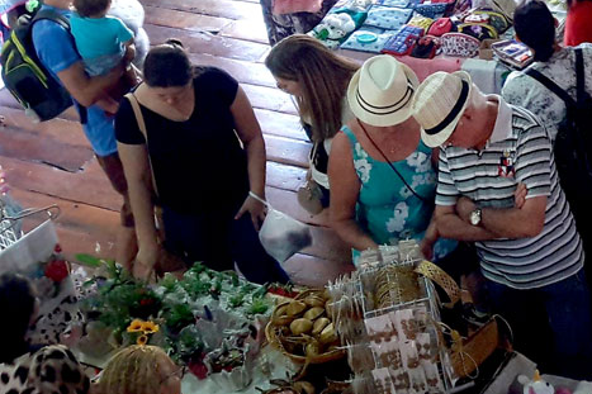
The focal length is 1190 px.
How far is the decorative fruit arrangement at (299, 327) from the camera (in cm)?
377.3
